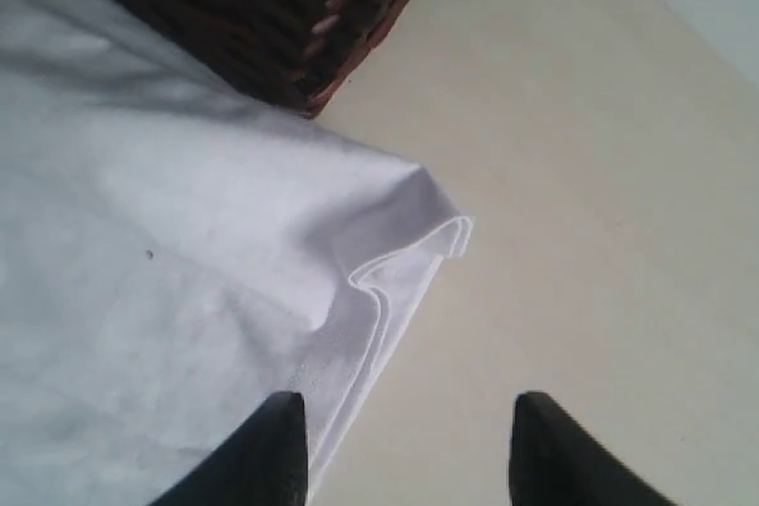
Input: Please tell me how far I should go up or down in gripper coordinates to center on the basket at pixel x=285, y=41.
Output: 68 millimeters up
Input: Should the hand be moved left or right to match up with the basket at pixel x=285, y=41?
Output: left
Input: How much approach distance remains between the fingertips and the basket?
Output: 124 millimeters
